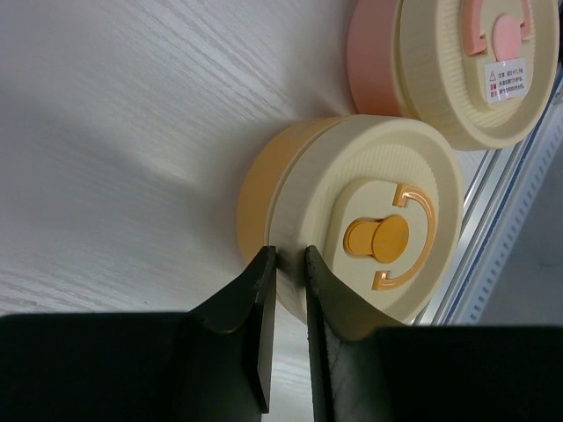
Can you tell me which is farther away, the twin orange container located at (378, 229) or the surface at (200, 255)? Write unknown for anything that's not in the picture.

the surface at (200, 255)

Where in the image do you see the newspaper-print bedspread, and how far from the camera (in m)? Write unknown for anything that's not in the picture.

unknown

What's the distance to the surface at (322, 82) from the camera position? A rough figure will do.

around 0.20m

